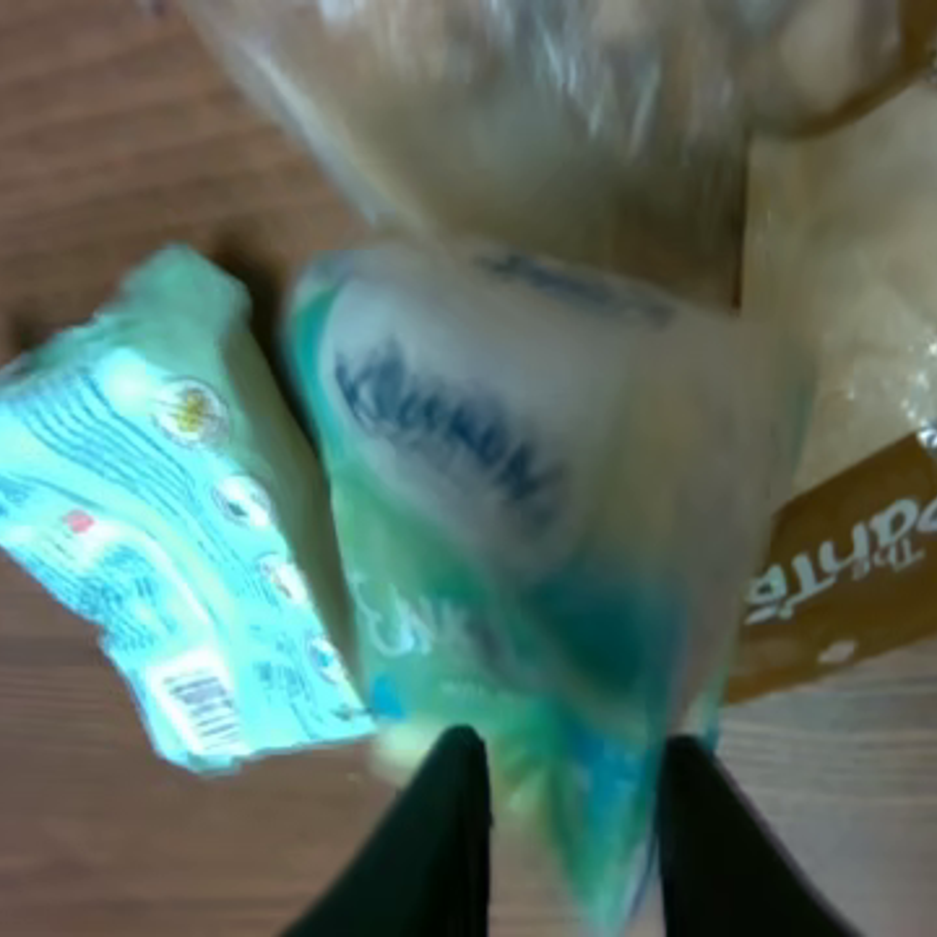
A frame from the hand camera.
the barcode label at x=191, y=680 left-right relation to gripper: left
the teal packet at x=121, y=456 side relative to gripper (left/right): left
the teal packet at x=121, y=456 forward distance from tips along the gripper's pointing direction: 3 in
lens-to-barcode label at x=191, y=680 distance: 8 in
